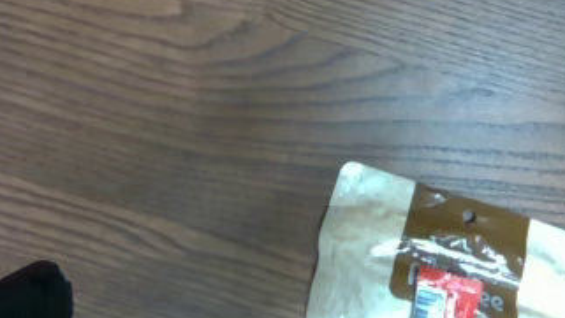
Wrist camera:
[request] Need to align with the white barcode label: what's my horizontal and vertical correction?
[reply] right 1.3 inches; down 6.5 inches
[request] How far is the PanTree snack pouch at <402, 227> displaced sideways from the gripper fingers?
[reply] right 0.8 inches
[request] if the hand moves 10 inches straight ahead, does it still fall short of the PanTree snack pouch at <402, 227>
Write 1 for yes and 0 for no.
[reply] 0
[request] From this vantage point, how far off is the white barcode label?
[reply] 12.1 inches
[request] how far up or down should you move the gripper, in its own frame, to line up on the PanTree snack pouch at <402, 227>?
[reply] down 5.5 inches
